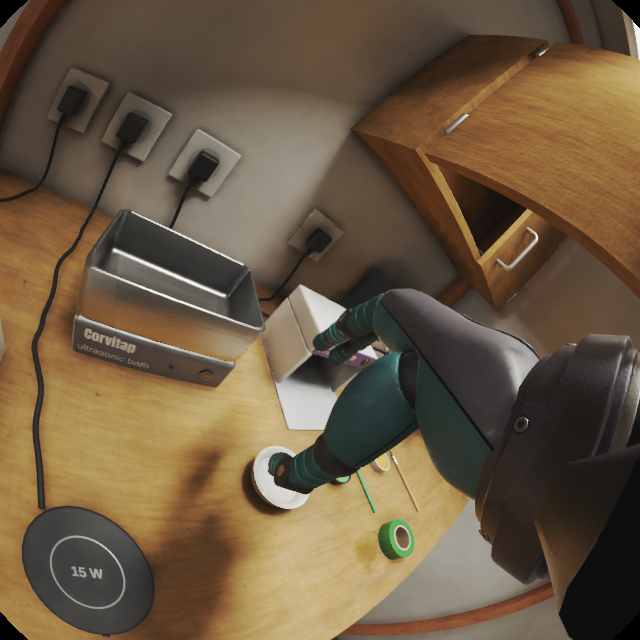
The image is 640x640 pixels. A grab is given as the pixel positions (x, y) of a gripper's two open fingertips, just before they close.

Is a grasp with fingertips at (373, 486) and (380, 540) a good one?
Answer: No

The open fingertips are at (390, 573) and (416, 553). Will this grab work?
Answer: No

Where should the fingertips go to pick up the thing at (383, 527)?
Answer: [[387, 515], [401, 564]]

